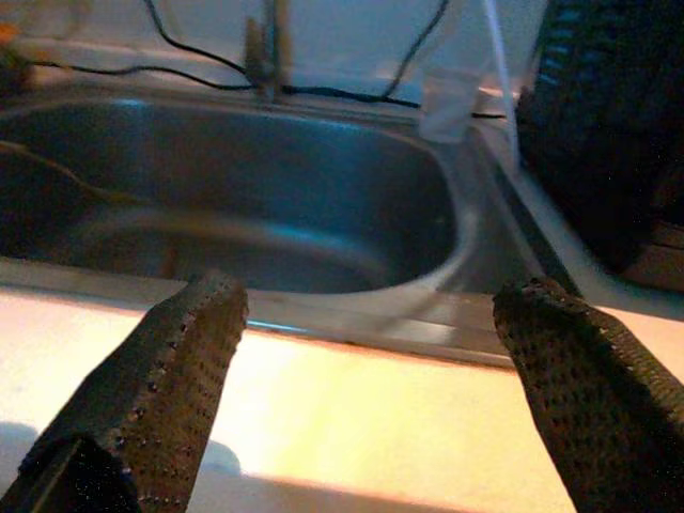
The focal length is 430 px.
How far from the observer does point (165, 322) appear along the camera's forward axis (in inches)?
2.85

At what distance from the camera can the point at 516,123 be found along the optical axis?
0.456 m

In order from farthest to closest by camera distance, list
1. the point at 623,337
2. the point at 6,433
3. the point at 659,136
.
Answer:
the point at 659,136, the point at 6,433, the point at 623,337

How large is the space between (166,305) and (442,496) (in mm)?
119

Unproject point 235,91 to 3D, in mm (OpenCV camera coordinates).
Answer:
(-141, -213, 576)

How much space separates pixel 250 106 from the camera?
534 millimetres

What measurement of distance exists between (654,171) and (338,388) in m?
0.209

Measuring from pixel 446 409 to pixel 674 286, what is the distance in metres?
0.171

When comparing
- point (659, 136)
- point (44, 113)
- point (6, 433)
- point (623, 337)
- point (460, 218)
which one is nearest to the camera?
point (623, 337)

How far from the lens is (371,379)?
183mm

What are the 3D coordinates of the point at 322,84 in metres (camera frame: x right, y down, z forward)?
(-0.026, -0.226, 0.587)

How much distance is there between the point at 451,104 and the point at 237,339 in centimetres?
43.2

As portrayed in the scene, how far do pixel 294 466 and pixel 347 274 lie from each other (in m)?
0.397

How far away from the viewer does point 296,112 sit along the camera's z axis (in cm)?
52.9

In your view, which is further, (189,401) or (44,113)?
(44,113)

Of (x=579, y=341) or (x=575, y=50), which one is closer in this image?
(x=579, y=341)

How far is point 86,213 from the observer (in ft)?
1.763

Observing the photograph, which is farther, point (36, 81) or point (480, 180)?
point (36, 81)

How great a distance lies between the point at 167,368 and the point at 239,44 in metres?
0.589

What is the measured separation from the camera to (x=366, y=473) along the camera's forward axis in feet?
0.488

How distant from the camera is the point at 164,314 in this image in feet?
0.245

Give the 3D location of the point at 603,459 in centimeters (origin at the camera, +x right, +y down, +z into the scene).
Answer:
(4.2, 3.3, 6.8)

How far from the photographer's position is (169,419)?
0.064 meters
